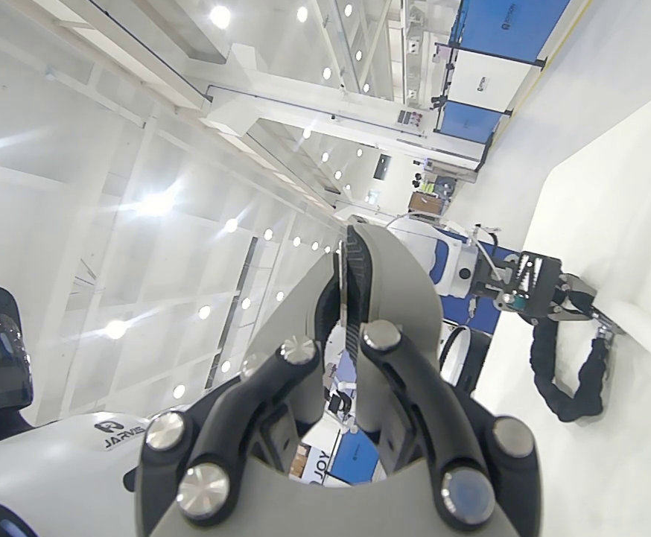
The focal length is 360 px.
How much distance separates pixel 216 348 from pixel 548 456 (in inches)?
212.82

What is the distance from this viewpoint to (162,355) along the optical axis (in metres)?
4.41

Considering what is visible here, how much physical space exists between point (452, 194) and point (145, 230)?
428.6cm

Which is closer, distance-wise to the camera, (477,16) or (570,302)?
(570,302)

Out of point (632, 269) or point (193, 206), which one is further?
point (193, 206)

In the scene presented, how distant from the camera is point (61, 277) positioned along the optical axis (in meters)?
2.90

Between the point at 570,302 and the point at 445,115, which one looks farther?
the point at 445,115

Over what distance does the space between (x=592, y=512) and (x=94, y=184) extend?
354.5cm

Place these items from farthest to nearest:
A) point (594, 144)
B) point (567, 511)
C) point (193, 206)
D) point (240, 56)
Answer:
1. point (193, 206)
2. point (240, 56)
3. point (594, 144)
4. point (567, 511)

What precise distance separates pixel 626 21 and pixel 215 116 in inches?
130.08

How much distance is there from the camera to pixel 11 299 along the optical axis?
567 mm

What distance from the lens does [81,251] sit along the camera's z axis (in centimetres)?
297.2

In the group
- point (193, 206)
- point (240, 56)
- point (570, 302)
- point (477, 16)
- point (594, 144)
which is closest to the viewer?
point (570, 302)

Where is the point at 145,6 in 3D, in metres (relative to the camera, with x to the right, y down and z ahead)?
(-1.530, -2.220, 2.737)

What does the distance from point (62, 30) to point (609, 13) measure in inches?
149.59

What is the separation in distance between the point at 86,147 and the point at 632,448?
352.1 cm

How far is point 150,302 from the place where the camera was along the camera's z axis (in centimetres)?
394.1

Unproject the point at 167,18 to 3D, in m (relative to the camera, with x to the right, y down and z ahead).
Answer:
(-1.397, -2.189, 2.870)

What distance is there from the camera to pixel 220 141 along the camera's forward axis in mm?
4118

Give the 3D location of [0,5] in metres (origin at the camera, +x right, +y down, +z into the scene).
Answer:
(-2.076, -1.673, 1.923)

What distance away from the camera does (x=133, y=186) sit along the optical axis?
3.26m

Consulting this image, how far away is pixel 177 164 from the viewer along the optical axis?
11.932 ft

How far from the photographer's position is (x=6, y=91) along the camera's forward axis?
213.9cm
